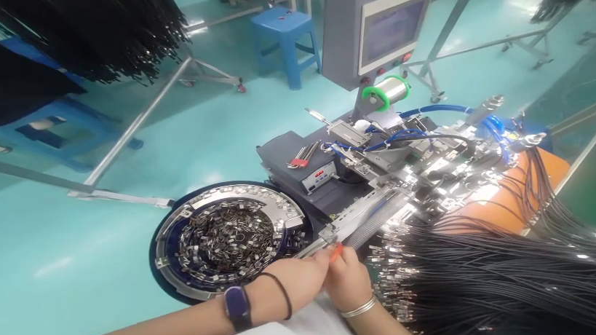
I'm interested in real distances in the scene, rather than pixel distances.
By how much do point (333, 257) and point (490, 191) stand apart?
440 millimetres

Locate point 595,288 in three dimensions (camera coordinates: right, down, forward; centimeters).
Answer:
(50.3, 27.3, 29.6)

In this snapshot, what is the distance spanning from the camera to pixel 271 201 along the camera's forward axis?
48.6 cm

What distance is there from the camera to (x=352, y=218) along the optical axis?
474mm

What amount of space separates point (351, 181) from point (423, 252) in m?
0.315

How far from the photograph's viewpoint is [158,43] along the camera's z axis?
1146mm

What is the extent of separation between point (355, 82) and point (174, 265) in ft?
1.960

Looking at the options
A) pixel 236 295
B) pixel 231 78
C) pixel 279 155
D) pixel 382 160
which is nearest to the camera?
pixel 236 295

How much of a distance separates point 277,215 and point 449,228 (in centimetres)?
37.1

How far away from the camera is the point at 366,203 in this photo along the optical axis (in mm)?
491

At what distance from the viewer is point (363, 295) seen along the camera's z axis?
1.031 ft

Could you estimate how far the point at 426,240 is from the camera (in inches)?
16.85

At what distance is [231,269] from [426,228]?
16.69 inches

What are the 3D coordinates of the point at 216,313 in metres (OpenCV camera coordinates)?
(-0.077, 0.190, 0.234)

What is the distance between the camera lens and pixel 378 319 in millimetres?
294

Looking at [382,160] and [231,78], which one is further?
[231,78]

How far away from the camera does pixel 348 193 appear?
65.4cm

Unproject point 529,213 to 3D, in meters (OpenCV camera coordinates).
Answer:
(0.532, 0.143, 0.438)

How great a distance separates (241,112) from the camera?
6.731ft

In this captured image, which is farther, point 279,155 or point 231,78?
point 231,78

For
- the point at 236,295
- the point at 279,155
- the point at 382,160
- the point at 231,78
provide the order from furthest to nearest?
the point at 231,78
the point at 279,155
the point at 382,160
the point at 236,295

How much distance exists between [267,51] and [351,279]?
1860 millimetres
